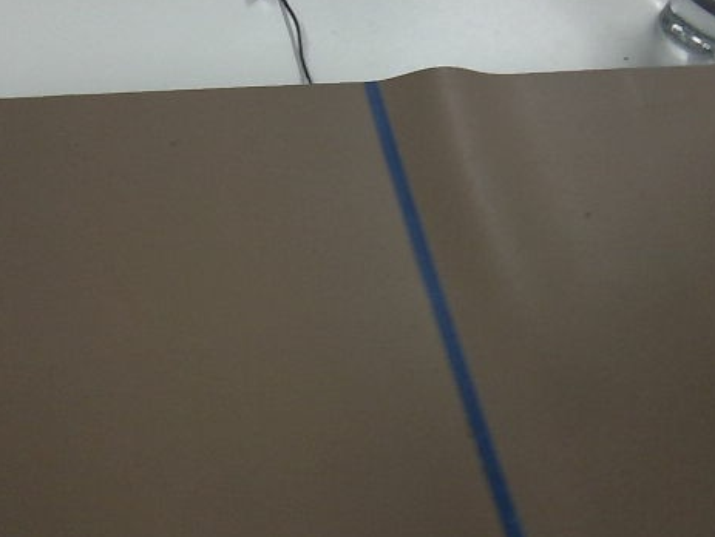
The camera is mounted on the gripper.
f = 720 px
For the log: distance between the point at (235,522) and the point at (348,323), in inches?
Estimated: 4.7 inches.
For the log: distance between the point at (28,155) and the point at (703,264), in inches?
Estimated: 16.7 inches.
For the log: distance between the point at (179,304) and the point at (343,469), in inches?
Estimated: 4.9 inches.
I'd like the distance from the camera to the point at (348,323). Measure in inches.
Looks like 16.0 inches.
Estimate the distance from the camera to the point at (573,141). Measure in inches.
About 19.4 inches.
